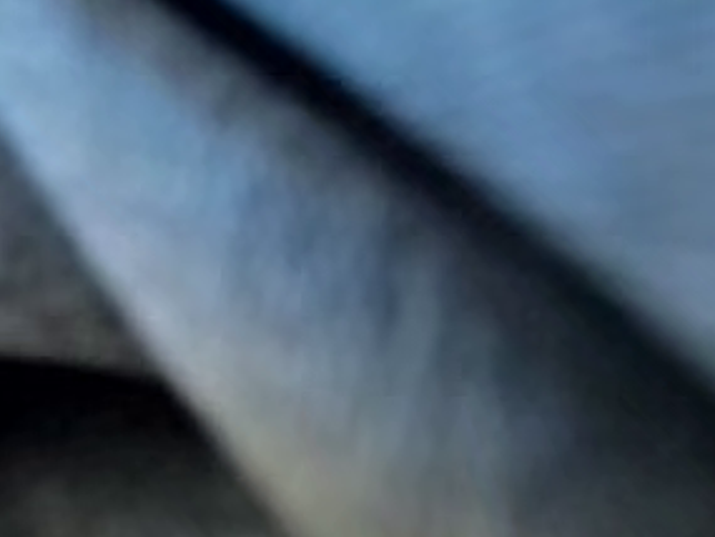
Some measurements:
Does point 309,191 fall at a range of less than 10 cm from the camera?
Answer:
Yes
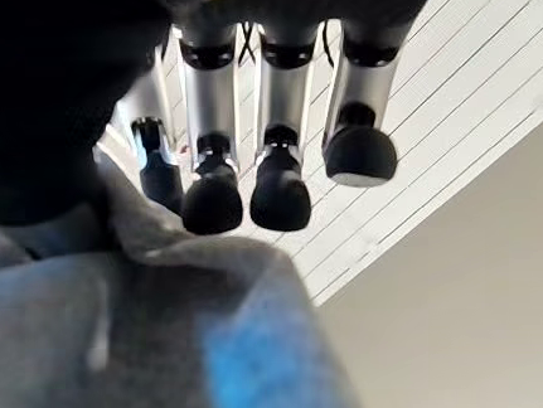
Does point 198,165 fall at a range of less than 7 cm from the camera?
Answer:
No
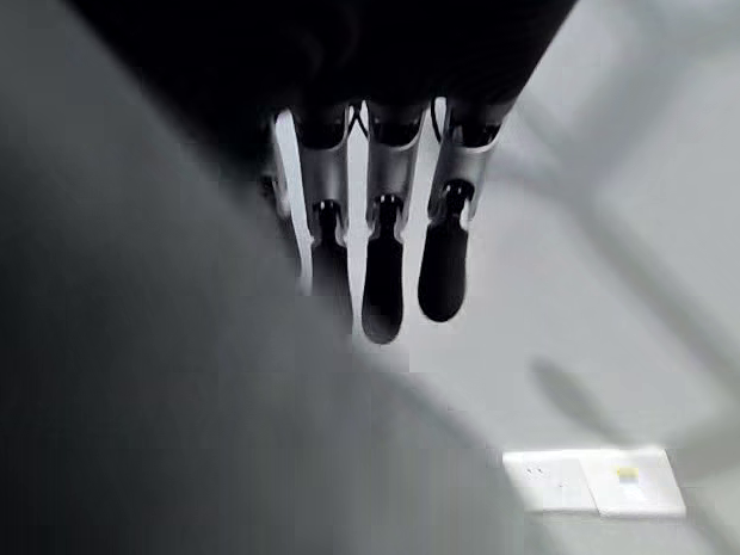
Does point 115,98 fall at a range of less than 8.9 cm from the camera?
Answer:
Yes
